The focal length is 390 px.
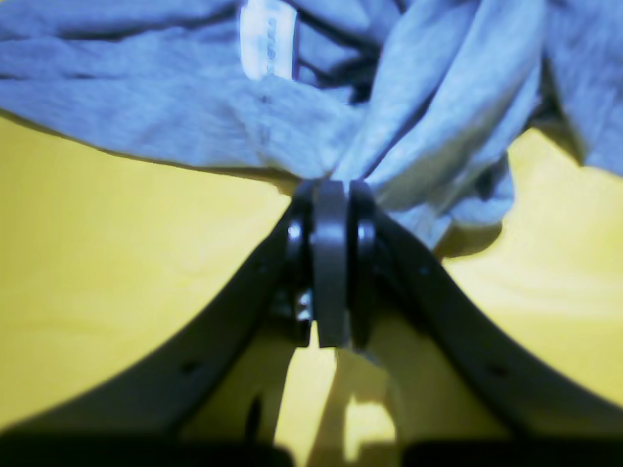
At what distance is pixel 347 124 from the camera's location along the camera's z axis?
22.5cm

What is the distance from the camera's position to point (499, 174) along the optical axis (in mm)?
216

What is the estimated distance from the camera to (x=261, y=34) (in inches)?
9.40

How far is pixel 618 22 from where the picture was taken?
8.23 inches

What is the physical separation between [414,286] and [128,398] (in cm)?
5.0

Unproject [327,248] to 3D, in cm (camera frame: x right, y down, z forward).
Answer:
(0.4, 0.3, 9.1)

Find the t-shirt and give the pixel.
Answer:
(380, 74)

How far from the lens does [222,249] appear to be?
23.5 cm

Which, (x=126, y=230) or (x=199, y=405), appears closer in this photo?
(x=199, y=405)

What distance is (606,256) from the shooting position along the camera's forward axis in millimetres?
211

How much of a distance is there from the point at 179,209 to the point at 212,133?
51 mm

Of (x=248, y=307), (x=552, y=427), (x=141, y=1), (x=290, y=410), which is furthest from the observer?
(x=141, y=1)

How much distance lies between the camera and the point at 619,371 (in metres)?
0.195

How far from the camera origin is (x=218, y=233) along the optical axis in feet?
0.783

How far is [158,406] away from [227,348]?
0.014 meters

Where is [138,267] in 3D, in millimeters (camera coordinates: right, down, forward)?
(-100, 20, 238)

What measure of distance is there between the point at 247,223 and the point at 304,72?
10.4cm

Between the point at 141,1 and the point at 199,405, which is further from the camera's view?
the point at 141,1
